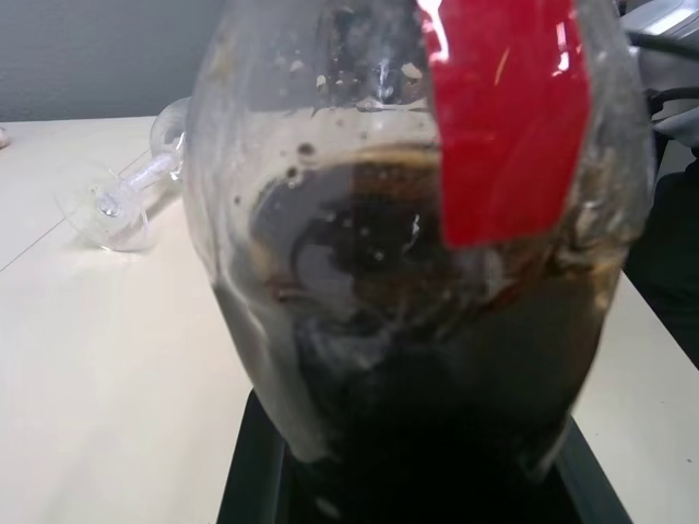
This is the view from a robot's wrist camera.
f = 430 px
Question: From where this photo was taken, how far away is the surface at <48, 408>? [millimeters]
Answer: 214 millimeters

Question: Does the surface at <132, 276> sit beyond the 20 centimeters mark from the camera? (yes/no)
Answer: yes

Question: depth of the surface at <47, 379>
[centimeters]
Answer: 23.0 centimeters

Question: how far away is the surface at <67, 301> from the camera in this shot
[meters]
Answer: 0.288 meters

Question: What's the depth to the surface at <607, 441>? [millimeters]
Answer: 189 millimeters

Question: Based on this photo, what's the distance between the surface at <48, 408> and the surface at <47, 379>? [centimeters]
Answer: 2.3 centimeters

